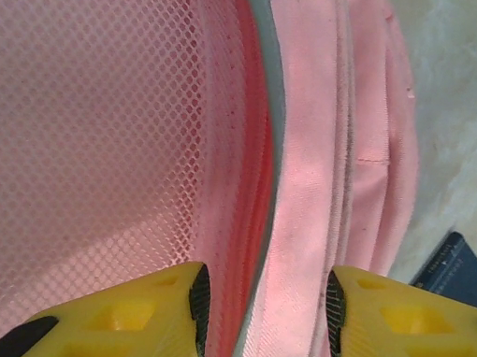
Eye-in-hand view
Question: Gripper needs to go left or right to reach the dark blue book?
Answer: Right.

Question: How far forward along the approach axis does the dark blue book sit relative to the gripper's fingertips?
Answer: ~6.9 inches.

